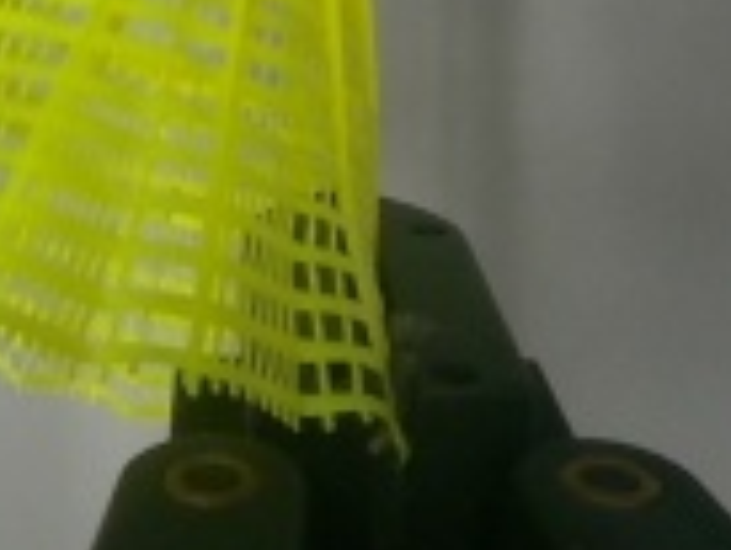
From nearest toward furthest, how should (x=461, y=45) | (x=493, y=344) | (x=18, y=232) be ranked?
1. (x=18, y=232)
2. (x=493, y=344)
3. (x=461, y=45)

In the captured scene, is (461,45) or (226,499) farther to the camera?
(461,45)

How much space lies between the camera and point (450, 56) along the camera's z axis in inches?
7.43

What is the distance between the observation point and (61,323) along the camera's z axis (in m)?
0.07

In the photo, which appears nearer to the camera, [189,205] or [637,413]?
[189,205]

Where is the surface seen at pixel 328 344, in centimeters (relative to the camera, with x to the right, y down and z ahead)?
(-0.3, 0.5, 8.1)

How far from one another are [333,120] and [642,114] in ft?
0.40

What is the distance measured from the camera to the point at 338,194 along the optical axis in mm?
81

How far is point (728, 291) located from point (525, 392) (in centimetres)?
11.8

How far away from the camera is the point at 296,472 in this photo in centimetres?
7.5

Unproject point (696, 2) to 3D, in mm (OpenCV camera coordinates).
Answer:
(52, -44, 191)

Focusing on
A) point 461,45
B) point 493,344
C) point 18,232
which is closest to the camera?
point 18,232

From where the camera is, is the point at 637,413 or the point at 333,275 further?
the point at 637,413

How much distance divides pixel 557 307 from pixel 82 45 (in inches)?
5.12

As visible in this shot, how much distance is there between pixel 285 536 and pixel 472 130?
12.9cm

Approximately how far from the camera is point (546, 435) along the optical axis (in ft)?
0.28

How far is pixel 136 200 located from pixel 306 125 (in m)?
0.01

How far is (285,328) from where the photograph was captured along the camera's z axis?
0.08 metres

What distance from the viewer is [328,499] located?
0.263 feet

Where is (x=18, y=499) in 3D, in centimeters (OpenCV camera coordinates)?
(-5.7, 3.6, 18.4)

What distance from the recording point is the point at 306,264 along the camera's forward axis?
79 mm

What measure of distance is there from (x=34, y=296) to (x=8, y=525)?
129 millimetres

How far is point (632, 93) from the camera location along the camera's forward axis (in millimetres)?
190
